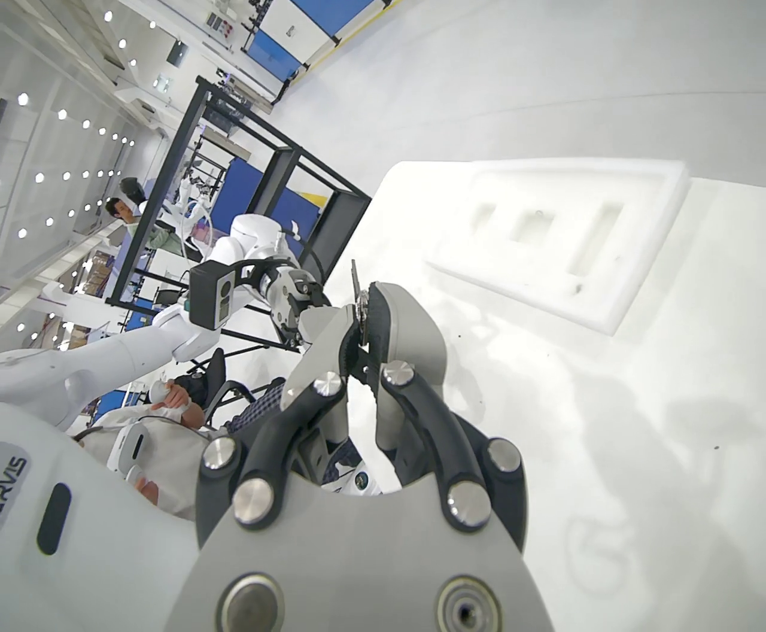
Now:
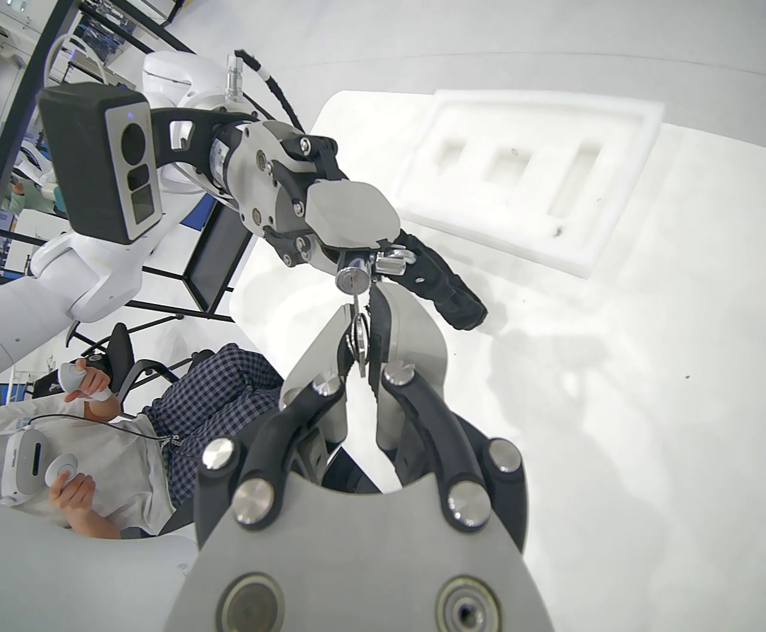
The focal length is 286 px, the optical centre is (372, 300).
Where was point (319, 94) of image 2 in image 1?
[393, 157]
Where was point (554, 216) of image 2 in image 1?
[575, 274]
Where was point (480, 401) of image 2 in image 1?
hidden
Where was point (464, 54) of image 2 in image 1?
[528, 108]
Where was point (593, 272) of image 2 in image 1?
[618, 329]
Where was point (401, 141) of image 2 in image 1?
[445, 204]
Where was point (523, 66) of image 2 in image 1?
[589, 114]
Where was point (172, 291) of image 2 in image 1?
[261, 324]
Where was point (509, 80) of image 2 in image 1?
[574, 129]
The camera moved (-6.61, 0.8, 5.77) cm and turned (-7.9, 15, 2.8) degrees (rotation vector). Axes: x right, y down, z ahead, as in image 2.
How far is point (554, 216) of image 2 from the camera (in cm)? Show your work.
In image 1: (575, 274)
Lens distortion: too large to triangulate
Estimated depth ~ 33.5 cm
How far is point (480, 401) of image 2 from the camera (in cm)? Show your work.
In image 1: hidden, so can't triangulate
Estimated depth ~ 37.1 cm
